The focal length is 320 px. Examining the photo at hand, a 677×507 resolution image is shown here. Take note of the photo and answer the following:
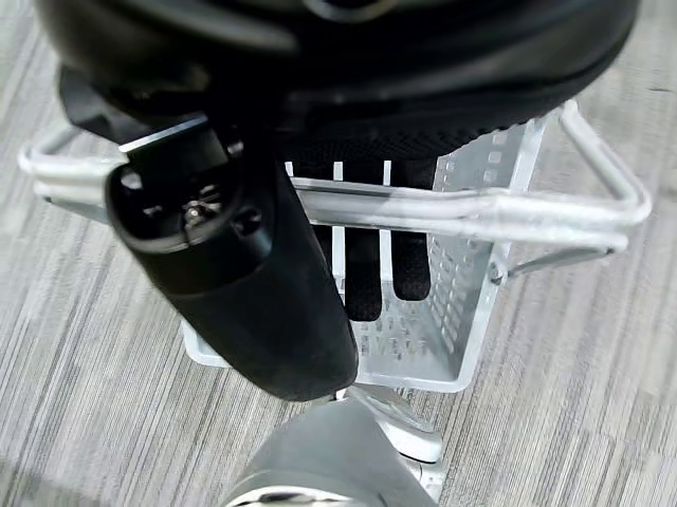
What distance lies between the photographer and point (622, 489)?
1.834 feet

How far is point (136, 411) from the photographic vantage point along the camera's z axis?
2.044ft

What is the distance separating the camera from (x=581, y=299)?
1.948 ft

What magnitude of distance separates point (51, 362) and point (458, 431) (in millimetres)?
806

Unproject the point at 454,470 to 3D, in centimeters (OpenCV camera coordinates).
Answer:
(21.1, 37.2, 57.1)

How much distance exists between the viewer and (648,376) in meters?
0.574

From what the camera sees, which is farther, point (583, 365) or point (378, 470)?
point (583, 365)

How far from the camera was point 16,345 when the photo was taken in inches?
25.65

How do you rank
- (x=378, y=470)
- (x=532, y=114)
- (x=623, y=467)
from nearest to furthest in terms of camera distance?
1. (x=532, y=114)
2. (x=378, y=470)
3. (x=623, y=467)

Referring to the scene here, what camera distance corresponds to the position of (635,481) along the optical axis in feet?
1.835

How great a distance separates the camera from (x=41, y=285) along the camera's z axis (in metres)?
0.660

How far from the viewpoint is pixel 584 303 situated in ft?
1.945

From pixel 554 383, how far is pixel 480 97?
68.5 cm

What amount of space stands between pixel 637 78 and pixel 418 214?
2.803 feet

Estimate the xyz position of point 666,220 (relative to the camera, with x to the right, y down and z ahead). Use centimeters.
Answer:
(62.5, -8.1, 59.6)

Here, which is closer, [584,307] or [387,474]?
[387,474]

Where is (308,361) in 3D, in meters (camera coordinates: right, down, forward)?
(-0.007, 0.024, 0.077)

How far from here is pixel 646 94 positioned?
0.623 m

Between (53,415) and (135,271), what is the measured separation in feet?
1.075

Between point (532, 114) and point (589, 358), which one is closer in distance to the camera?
point (532, 114)

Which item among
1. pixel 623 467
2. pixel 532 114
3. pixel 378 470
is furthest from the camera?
pixel 623 467

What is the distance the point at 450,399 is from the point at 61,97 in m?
0.647

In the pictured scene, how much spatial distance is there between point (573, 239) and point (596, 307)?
0.625 metres
